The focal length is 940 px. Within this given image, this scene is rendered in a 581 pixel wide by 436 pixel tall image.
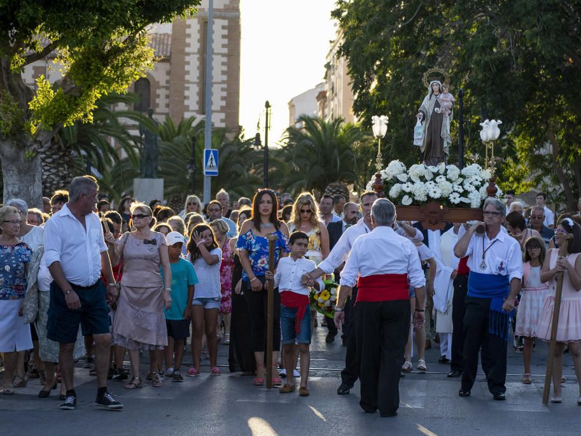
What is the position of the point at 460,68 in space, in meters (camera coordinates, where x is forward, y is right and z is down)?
(26.97, 4.86, -4.28)

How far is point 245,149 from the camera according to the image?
35948 mm

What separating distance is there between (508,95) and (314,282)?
17655 mm

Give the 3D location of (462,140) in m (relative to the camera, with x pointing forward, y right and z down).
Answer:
(26.58, 4.84, -2.17)

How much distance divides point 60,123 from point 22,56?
4.22ft

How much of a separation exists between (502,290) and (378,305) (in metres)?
1.70

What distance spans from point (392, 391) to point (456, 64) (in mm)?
20489

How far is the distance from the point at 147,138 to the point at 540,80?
1233cm

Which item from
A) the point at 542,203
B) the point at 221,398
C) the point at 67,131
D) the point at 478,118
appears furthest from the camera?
the point at 478,118

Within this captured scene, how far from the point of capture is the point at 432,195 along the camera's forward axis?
11.1 m

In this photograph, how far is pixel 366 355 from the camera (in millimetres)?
8566

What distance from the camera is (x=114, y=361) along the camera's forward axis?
10.5 metres

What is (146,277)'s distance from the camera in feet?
32.0

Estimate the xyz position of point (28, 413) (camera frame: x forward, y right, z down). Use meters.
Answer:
(8.34, -2.31, 1.72)

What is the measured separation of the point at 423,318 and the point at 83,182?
140 inches

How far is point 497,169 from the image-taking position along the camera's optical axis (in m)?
29.9

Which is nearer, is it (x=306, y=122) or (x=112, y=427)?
(x=112, y=427)

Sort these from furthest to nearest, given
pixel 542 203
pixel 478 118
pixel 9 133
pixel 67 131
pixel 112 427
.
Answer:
pixel 478 118 > pixel 67 131 > pixel 542 203 > pixel 9 133 > pixel 112 427

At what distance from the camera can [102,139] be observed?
2440 cm

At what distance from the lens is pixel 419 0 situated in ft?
93.3

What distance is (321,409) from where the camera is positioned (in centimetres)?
873

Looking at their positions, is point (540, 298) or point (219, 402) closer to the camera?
point (219, 402)
